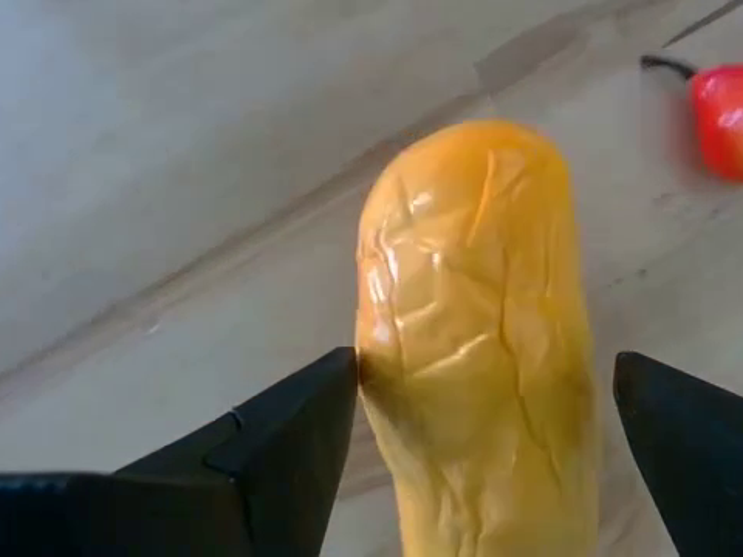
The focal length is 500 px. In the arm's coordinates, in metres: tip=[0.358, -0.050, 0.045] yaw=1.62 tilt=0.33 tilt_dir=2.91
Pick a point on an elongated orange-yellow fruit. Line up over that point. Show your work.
Elongated orange-yellow fruit: at (475, 334)
Spot straight below the gripper: (488, 370)
Offset right in the picture ≈ -0.005 m
Offset up in the picture ≈ 0.010 m
Picture right, in the arm's axes = (cos(yaw), sin(yaw)) = (cos(1.62), sin(1.62)) = (-0.049, 0.999)
Picture up, in the arm's axes = (-sin(yaw), cos(yaw)) = (-0.999, -0.049)
Move = offset right × picture right + offset up × picture up = -0.005 × (-0.049, 0.999) + 0.010 × (-0.999, -0.049) = (-0.010, -0.005) m
New position = tip + move = (0.358, -0.050) + (-0.010, -0.005) = (0.348, -0.055) m
Distance to move = √((-0.010)² + (-0.005)²) = 0.011 m
Lined up already (within 0.02 m)? 0.011 < 0.02, so yes
